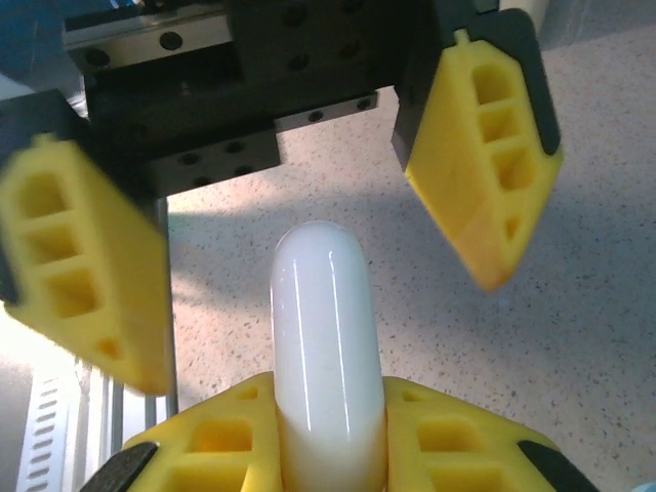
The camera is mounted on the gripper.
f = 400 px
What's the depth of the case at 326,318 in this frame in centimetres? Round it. 8 centimeters
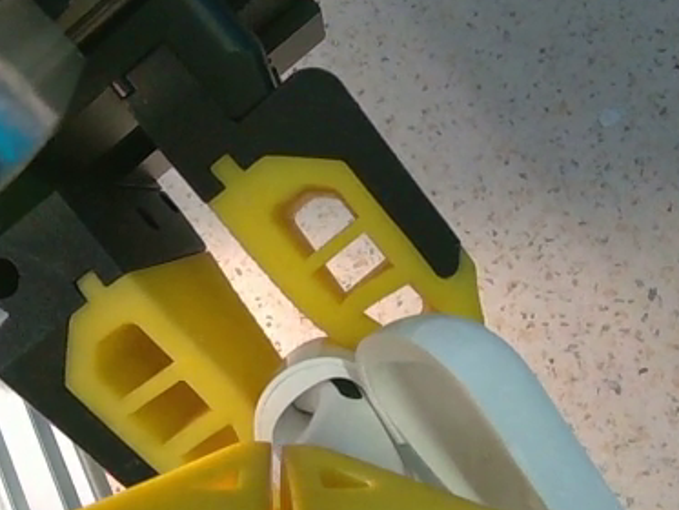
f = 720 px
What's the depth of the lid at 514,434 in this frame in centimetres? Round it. 9 centimeters
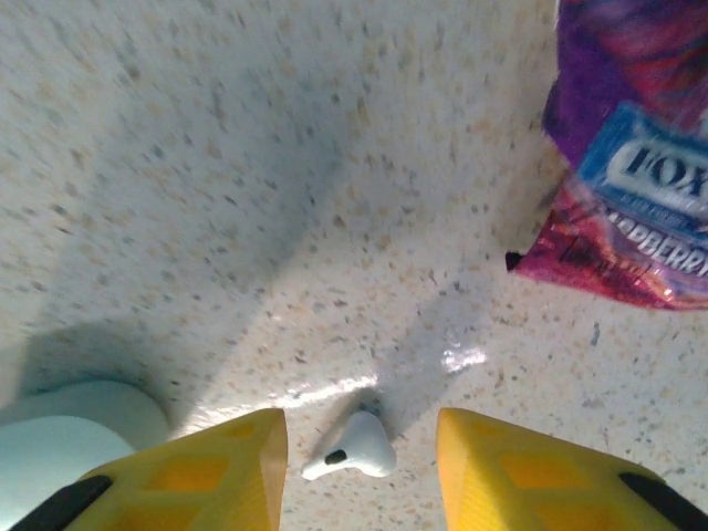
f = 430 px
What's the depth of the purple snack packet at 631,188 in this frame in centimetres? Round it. 9 centimeters
